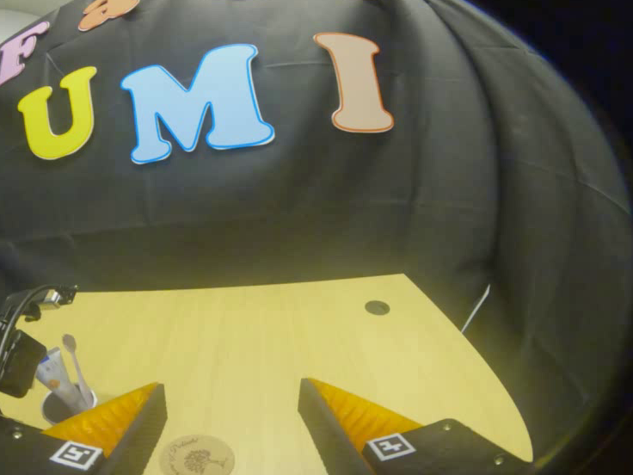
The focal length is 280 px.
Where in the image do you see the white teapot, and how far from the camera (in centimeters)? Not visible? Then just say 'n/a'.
n/a
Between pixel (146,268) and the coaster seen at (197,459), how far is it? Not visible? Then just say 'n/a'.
Approximately 61.1 cm.
